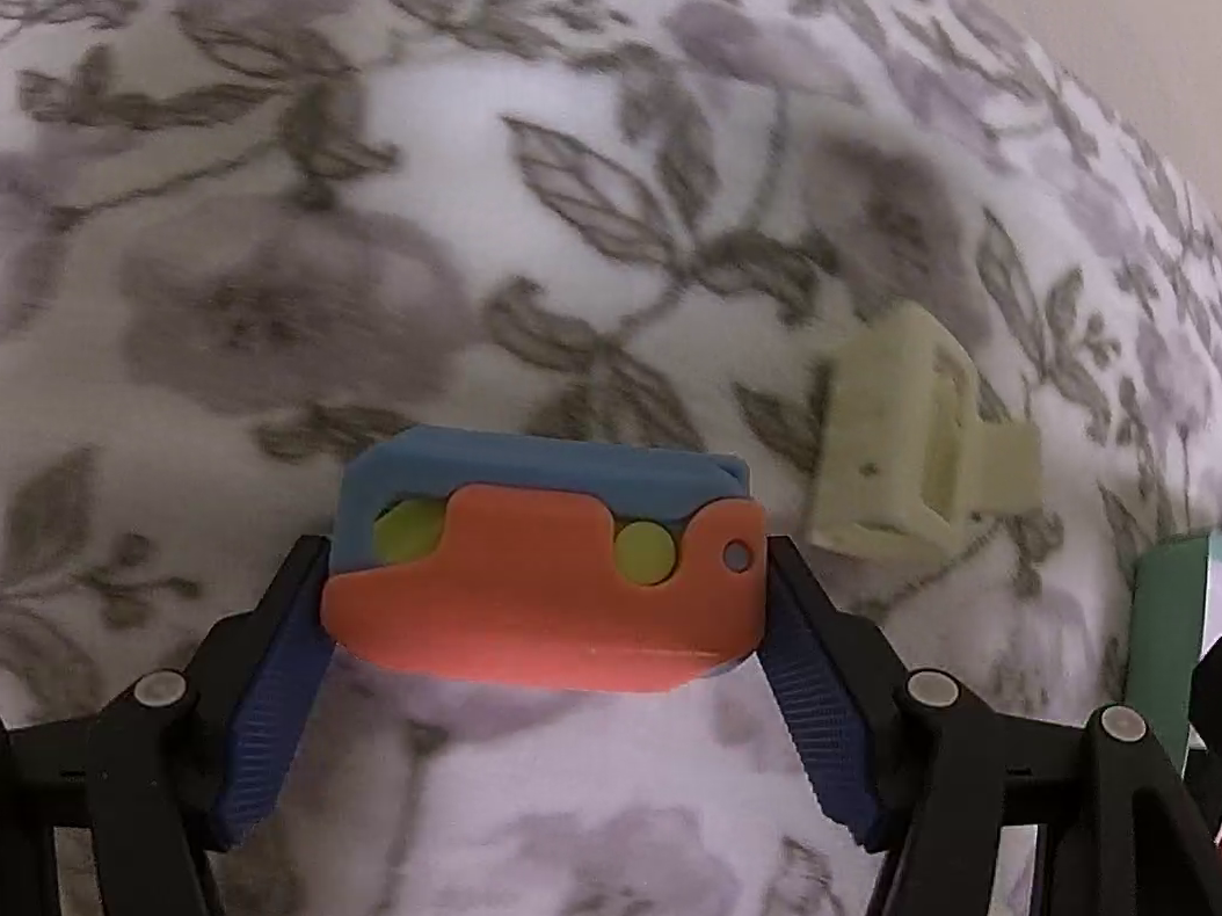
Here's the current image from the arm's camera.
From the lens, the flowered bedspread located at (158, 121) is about 15.7 cm away.
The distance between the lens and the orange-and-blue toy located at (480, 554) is 10.5 cm.
